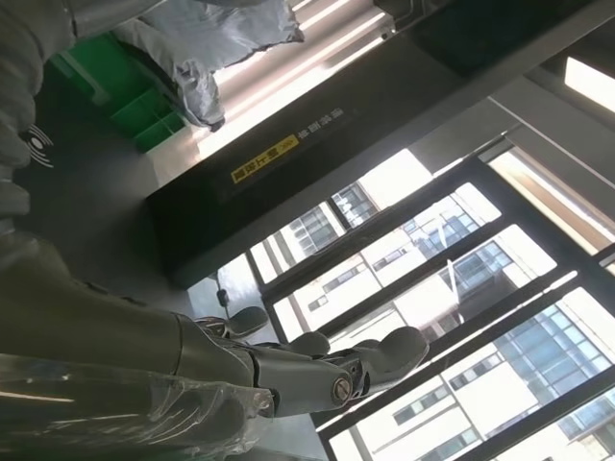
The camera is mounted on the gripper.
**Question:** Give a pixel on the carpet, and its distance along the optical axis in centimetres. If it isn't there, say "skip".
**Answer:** skip

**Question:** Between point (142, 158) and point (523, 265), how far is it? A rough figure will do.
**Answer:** 289 centimetres

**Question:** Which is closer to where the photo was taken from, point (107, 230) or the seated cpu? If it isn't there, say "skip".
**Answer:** skip

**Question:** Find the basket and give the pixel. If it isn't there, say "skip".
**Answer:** (133, 109)

